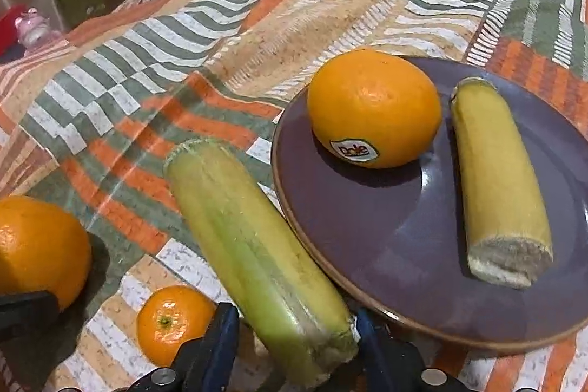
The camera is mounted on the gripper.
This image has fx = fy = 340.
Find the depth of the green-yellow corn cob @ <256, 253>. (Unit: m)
around 0.113 m
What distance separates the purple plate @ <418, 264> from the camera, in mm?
around 125 mm
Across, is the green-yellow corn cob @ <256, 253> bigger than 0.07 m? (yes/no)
no
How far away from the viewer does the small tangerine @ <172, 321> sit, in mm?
around 110 mm
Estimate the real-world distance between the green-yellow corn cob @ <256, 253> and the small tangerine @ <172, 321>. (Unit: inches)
around 1.5 in
